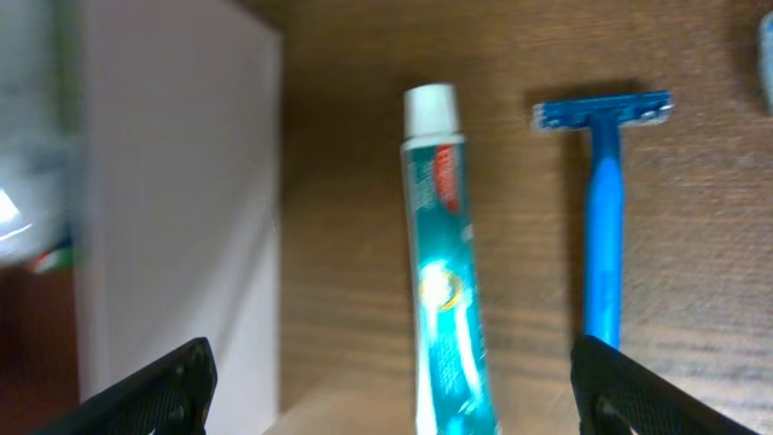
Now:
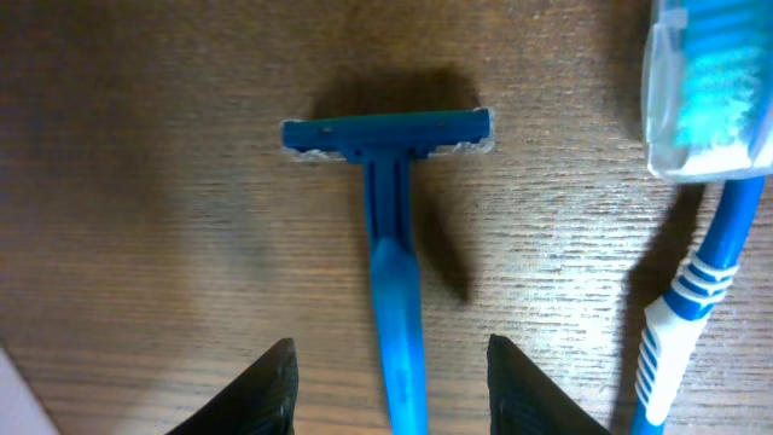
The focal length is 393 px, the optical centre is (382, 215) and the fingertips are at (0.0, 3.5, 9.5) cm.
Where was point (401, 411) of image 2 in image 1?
[600, 320]
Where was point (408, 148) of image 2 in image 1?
[619, 112]
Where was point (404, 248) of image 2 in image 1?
[617, 166]
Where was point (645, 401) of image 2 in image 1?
out of view
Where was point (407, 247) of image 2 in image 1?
[619, 166]
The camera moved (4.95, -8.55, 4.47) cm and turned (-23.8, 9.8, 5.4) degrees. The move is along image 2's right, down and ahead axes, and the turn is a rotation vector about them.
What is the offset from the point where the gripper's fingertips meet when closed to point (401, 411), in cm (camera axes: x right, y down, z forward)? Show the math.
Same point in image 1: (600, 320)
Lens distortion: small
With the camera's turn undone = (600, 320) rotated by (23.8, -9.8, -5.4) degrees = (517, 136)
Shift in y = 136 - 411 = -275 px
Pixels from centre = 136 - 215 = -79 px
Depth = (focal length · move down - pixels from centre · move ahead) / shift = (393 · (-8.55) - (-79) · 4.47) / (-275) = (-3360.15 - (-353.13)) / (-275) = -3007.02 / (-275) = 10.9 cm
Right of the camera = (x - centre x) · depth / focal length = (401 - 382) · 10.9 / 393 = 0.5 cm
Down from the camera = (y - centre y) · depth / focal length = (411 - 215) · 10.9 / 393 = 5.4 cm
Offset = (right, down, depth) - fingertips = (0.5, 5.4, 10.9) - (0.0, 3.5, 9.5) = (0.5, 1.9, 1.4) cm
Between the fingers? no
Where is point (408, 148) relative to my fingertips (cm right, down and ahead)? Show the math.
Same point in image 1: (619, 112)
Lens distortion: small
With the camera's turn undone = (619, 112) rotated by (23.8, -9.8, -5.4) degrees = (557, -100)
Shift in y = -100 - 148 = -248 px
Pixels from centre = -100 - 215 = -315 px
Depth = (focal length · move down - pixels from centre · move ahead) / shift = (393 · (-8.55) - (-315) · 4.47) / (-248) = (-3360.15 - (-1408.05)) / (-248) = -1952.1 / (-248) = 7.9 cm
Right of the camera = (x - centre x) · depth / focal length = (408 - 382) · 7.9 / 393 = 0.5 cm
Down from the camera = (y - centre y) · depth / focal length = (148 - 215) · 7.9 / 393 = -1.3 cm
Offset = (right, down, depth) - fingertips = (0.5, -1.3, 7.9) - (0.0, 3.5, 9.5) = (0.5, -4.8, -1.6) cm
Between the fingers? no
